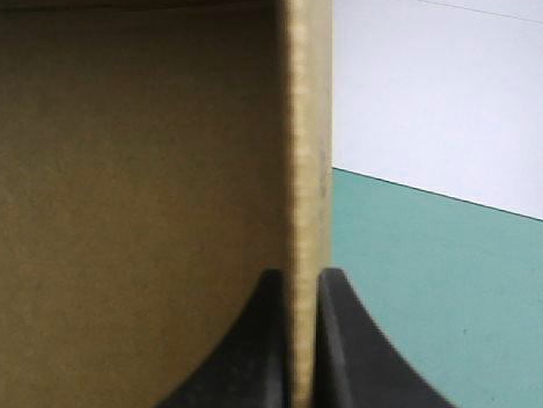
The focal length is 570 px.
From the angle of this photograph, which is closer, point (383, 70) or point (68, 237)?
point (68, 237)

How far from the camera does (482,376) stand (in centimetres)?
46.5

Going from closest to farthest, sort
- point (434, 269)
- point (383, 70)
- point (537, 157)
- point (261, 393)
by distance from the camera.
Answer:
point (261, 393) → point (434, 269) → point (537, 157) → point (383, 70)

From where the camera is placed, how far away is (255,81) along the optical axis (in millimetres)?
189

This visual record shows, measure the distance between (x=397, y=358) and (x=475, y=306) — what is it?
0.45 metres

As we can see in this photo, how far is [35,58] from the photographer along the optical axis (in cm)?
20.1

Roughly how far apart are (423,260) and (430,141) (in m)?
0.16

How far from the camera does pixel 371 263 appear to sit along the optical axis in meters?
0.53

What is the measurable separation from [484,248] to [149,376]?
1.354 feet

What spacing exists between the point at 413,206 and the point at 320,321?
0.49m

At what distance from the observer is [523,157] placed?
2.019 feet

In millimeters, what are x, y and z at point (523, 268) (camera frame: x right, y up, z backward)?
(232, -59, -524)

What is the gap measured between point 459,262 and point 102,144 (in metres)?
0.41

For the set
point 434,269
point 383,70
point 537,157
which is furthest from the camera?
point 383,70

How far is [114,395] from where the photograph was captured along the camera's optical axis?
206 mm

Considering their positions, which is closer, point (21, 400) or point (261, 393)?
point (261, 393)

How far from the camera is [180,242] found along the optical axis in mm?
197

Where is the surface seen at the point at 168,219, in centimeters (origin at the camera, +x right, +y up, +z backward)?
(-3.5, -0.5, -19.7)

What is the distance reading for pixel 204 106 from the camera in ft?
0.63

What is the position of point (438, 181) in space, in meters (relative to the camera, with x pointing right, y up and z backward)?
(0.175, 0.024, -0.593)

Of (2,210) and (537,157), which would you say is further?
(537,157)

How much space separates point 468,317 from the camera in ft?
1.62

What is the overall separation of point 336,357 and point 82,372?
0.15 meters
